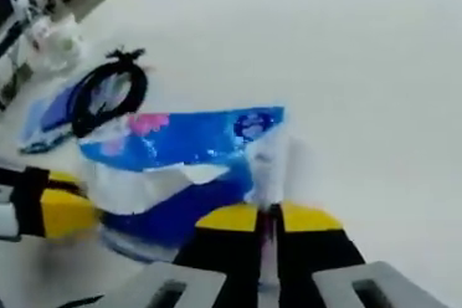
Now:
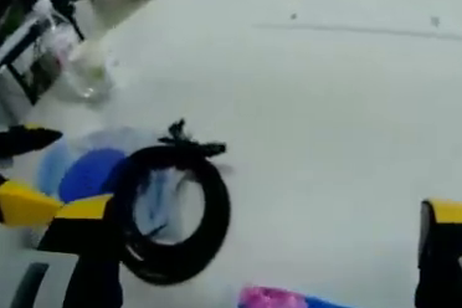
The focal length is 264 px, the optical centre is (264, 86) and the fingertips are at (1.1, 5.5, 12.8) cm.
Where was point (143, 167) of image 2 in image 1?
[96, 78]
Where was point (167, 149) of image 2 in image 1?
[111, 64]
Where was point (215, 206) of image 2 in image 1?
[137, 85]
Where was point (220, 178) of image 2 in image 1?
[143, 72]
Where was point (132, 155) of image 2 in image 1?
[87, 76]
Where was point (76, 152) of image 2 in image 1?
[50, 100]
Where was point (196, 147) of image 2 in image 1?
[128, 56]
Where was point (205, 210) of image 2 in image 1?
[131, 89]
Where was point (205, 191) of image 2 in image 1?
[132, 79]
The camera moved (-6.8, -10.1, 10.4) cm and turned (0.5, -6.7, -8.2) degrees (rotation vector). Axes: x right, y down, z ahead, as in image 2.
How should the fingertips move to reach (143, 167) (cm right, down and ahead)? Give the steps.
Match in image 1: (96, 78)
Lens distortion: too large to triangulate
Depth ~ 19.5 cm
Right of the camera ~ -10.1 cm
Down from the camera ~ 6.7 cm
Offset = (right, down, depth) - fingertips = (-10.1, 6.7, 19.5) - (1.1, 5.5, 12.8) = (-11.2, 1.2, 6.7) cm
If I closed now, would that point be between the fingertips? no
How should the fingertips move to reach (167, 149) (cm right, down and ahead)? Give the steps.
Match in image 1: (111, 64)
Lens distortion: too large to triangulate
Depth ~ 20.2 cm
Right of the camera ~ -8.0 cm
Down from the camera ~ 5.2 cm
Offset = (right, down, depth) - fingertips = (-8.0, 5.2, 20.2) - (1.1, 5.5, 12.8) = (-9.1, -0.3, 7.4) cm
If I closed now, would that point be between the fingertips? no
